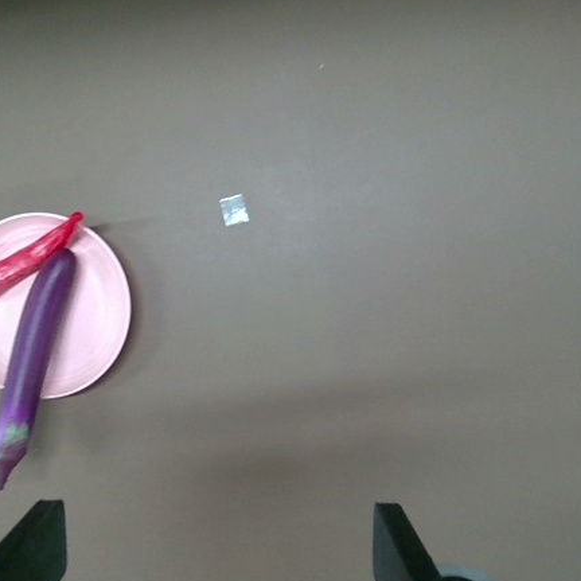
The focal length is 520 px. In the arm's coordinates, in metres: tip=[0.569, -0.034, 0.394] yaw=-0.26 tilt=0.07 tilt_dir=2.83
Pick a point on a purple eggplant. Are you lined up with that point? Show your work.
Purple eggplant: at (42, 314)
Spot straight below the gripper: (271, 342)
Offset right in the picture ≈ -0.231 m
Offset up in the picture ≈ 0.038 m
Picture right, in the arm's axes = (cos(yaw), sin(yaw)) = (cos(-0.26), sin(-0.26)) = (0.966, -0.257)
Picture up, in the arm's axes = (-sin(yaw), cos(yaw)) = (0.257, 0.966)
Move = offset right × picture right + offset up × picture up = -0.231 × (0.966, -0.257) + 0.038 × (0.257, 0.966) = (-0.213, 0.096) m
Goal = tip + move = (0.569, -0.034) + (-0.213, 0.096) = (0.356, 0.062) m
Length of the move = √((-0.213)² + 0.096²) = 0.234 m
Lined up (within 0.02 m)? 0.234 ≥ 0.02, so no
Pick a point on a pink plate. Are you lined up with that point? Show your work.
Pink plate: at (93, 334)
Spot straight below the gripper: (271, 342)
Offset right in the picture ≈ -0.194 m
Offset up in the picture ≈ 0.013 m
Picture right, in the arm's axes = (cos(yaw), sin(yaw)) = (cos(-0.26), sin(-0.26)) = (0.966, -0.257)
Picture up, in the arm's axes = (-sin(yaw), cos(yaw)) = (0.257, 0.966)
Move = offset right × picture right + offset up × picture up = -0.194 × (0.966, -0.257) + 0.013 × (0.257, 0.966) = (-0.184, 0.062) m
Goal = tip + move = (0.569, -0.034) + (-0.184, 0.062) = (0.385, 0.028) m
Length of the move = √((-0.184)² + 0.062²) = 0.194 m
Lined up (within 0.02 m)? 0.194 ≥ 0.02, so no
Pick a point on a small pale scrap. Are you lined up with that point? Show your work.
Small pale scrap: at (233, 206)
Spot straight below the gripper: (271, 342)
Offset right in the picture ≈ -0.039 m
Offset up in the picture ≈ 0.147 m
Picture right, in the arm's axes = (cos(yaw), sin(yaw)) = (cos(-0.26), sin(-0.26)) = (0.966, -0.257)
Picture up, in the arm's axes = (-sin(yaw), cos(yaw)) = (0.257, 0.966)
Move = offset right × picture right + offset up × picture up = -0.039 × (0.966, -0.257) + 0.147 × (0.257, 0.966) = (0.000, 0.152) m
Goal = tip + move = (0.569, -0.034) + (0.000, 0.152) = (0.569, 0.118) m
Length of the move = √(0.000² + 0.152²) = 0.152 m
Lined up (within 0.02 m)? 0.152 ≥ 0.02, so no
